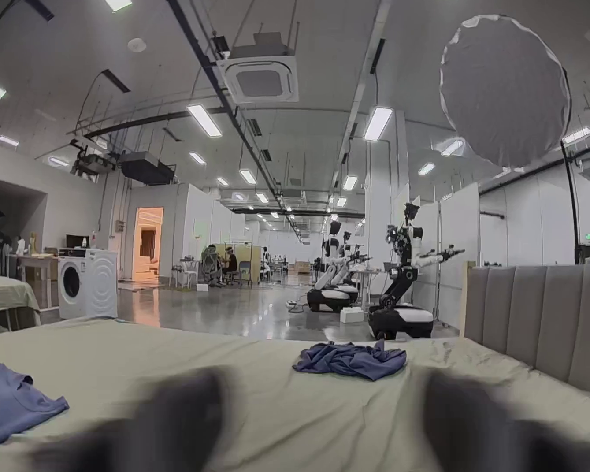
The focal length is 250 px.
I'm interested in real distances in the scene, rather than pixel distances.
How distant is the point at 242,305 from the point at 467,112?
4.401 metres

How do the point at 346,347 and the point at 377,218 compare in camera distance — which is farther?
the point at 377,218

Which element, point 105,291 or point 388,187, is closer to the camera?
point 105,291

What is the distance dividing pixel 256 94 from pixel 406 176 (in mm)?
4571

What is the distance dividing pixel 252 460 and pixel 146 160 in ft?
23.990

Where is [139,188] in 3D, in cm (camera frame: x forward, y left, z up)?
(713.4, 504.9, 162.0)

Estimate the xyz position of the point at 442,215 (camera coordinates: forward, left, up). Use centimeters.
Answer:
(316.0, -207.6, 34.0)

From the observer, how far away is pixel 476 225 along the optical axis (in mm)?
2277

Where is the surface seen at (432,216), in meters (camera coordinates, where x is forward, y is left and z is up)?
(3.461, -2.090, 0.340)

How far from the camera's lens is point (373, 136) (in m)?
4.924

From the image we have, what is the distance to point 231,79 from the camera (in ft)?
10.183

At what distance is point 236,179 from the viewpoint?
8.181m

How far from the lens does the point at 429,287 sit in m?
3.407

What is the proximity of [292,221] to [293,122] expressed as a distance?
2973mm

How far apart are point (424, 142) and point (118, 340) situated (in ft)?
27.137

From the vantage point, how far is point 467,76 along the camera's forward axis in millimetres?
981

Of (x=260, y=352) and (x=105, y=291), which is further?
(x=105, y=291)

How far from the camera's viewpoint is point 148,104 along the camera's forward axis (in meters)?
5.196

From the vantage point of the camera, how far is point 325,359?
705 mm

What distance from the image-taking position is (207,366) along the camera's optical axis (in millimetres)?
666

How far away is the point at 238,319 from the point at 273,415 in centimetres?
313.6

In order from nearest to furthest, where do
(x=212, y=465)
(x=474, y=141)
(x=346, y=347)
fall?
(x=212, y=465), (x=346, y=347), (x=474, y=141)

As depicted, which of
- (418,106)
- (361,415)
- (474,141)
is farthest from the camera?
(418,106)
